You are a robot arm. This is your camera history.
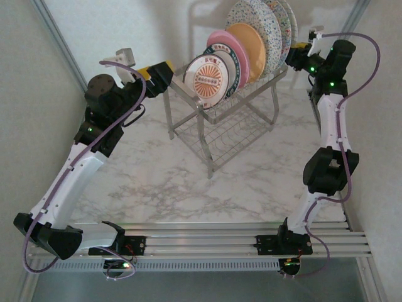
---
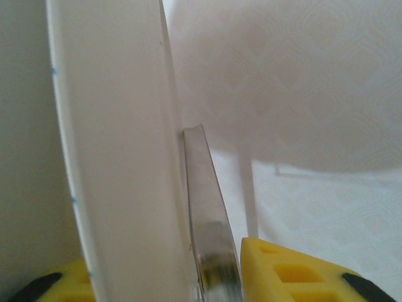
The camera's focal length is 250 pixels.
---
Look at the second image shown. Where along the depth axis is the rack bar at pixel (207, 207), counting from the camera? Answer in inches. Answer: 5.2 inches
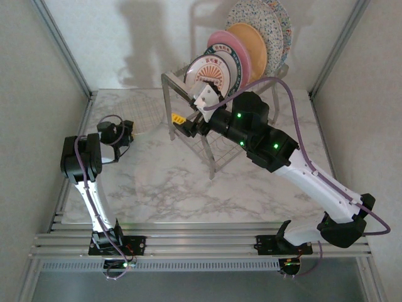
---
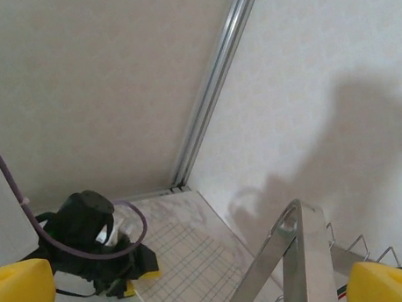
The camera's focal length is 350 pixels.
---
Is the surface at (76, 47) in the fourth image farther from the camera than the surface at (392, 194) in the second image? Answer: Yep
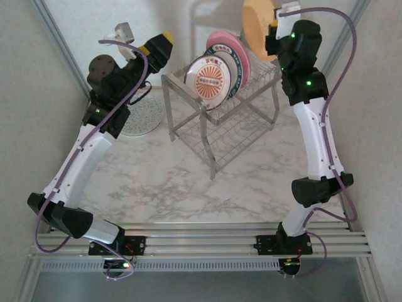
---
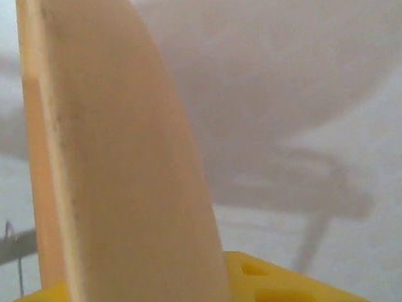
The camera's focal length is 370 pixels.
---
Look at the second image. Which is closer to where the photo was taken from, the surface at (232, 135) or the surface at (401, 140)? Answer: The surface at (401, 140)
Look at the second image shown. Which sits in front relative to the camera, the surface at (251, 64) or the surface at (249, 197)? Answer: The surface at (251, 64)
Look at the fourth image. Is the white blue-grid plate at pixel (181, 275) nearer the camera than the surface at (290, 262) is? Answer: Nope
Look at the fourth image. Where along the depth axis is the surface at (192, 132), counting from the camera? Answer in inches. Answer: 35.8 inches
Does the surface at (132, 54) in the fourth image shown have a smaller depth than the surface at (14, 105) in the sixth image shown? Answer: Nope
